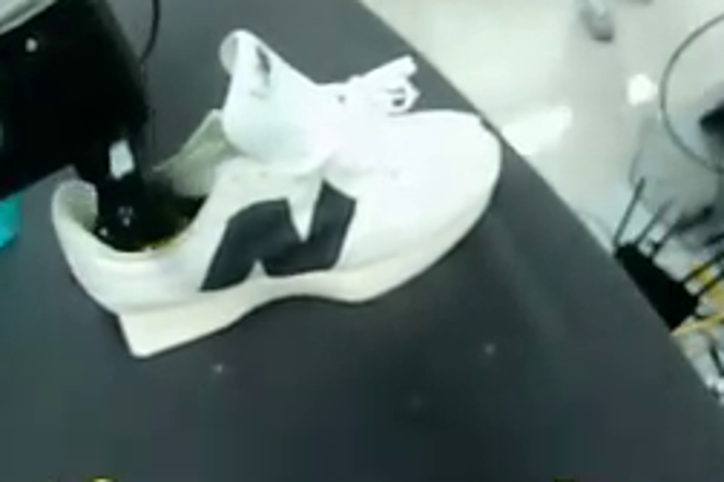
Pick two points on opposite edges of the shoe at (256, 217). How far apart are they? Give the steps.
Actual span ~ 24.9 cm
Endpoints: (125, 333), (409, 83)
Span in pixels = sqrt((409 - 125)**2 + (333 - 83)**2) = 378 px
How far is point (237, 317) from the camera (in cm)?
39.8
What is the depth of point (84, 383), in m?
0.39
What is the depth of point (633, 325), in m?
0.35
